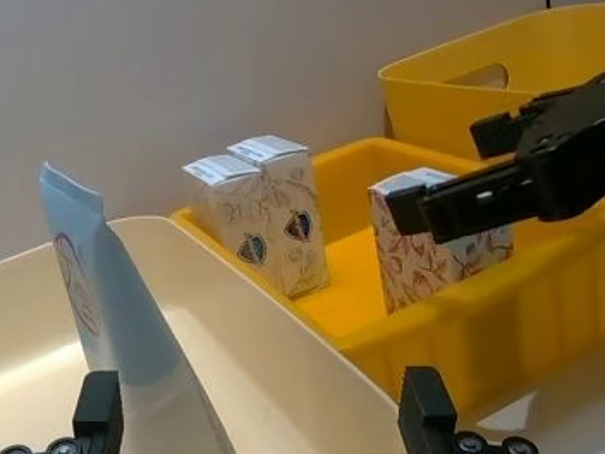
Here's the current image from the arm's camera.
does the spot at pixel 136,233 sit closer to the lens than the spot at pixel 549,200 does
no
What's the distance from my viewpoint to the spot at pixel 501,305? Answer in a sentence.
It's about 314 mm away.
Find out if the spot at pixel 143,224 is farther than 700 mm from the camera
no
